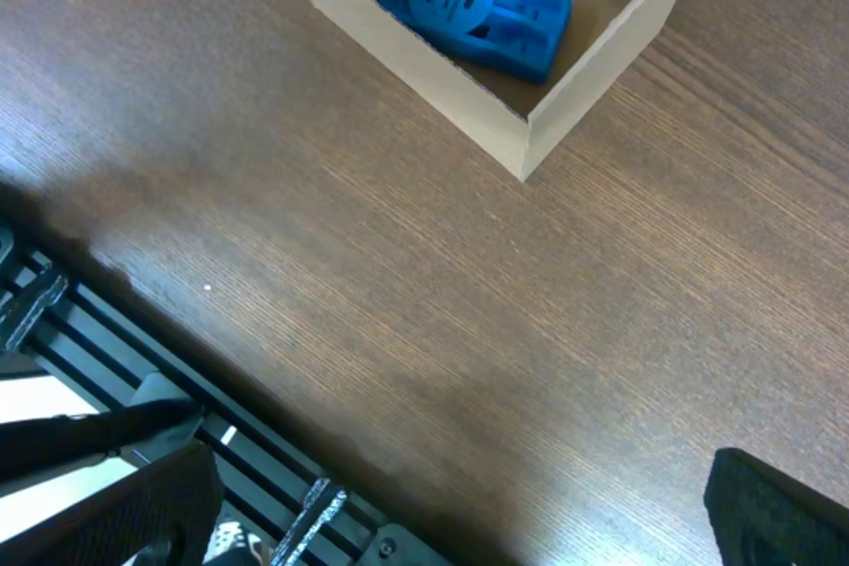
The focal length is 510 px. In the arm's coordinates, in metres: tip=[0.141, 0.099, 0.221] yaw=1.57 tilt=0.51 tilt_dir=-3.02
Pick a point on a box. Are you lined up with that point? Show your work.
Box: pixel (513, 115)
Going straight down, the gripper lands at: (491, 363)
Error right in the image ~ 0.013 m
Error up in the image ~ 0.124 m
Image right, in the arm's axes = (cos(yaw), sin(yaw)) = (cos(1.57), sin(1.57)) = (0.001, 1.000)
Image up, in the arm's axes = (-sin(yaw), cos(yaw)) = (-1.000, 0.001)
Move = error right * image right + error up * image up = 0.013 * (0.001, 1.000) + 0.124 * (-1.000, 0.001) = (-0.124, 0.013) m
Target = tip + move = (0.141, 0.099) + (-0.124, 0.013) = (0.017, 0.112) m
Length of the move = sqrt((-0.124)**2 + 0.013**2) = 0.125 m
Lined up (within 0.02 m)? 0.125 >= 0.02, so no
